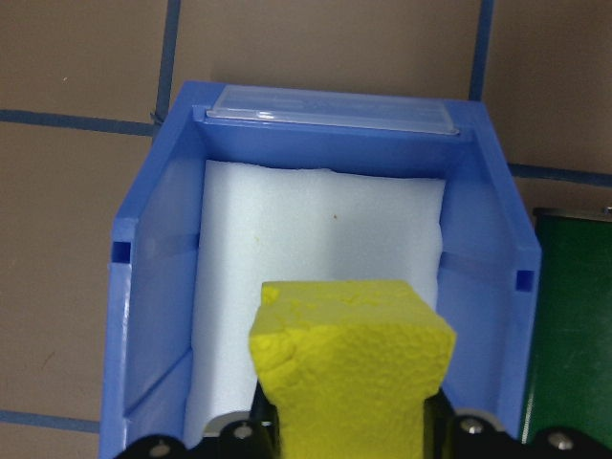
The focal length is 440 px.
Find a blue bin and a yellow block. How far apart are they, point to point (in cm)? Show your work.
Blue bin: at (381, 136), depth ≈ 27.6 cm
Yellow block: at (351, 354), depth ≈ 12.8 cm
Offset in the image plane ≈ 10.0 cm
Depth offset = 27.6 - 12.8 = 14.8 cm
Distance = √(offset in the image plane² + depth offset²) = √(10.0² + 14.8²) = 17.9 cm
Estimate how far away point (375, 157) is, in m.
0.297
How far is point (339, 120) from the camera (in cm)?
27.4
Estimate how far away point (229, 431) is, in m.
0.110
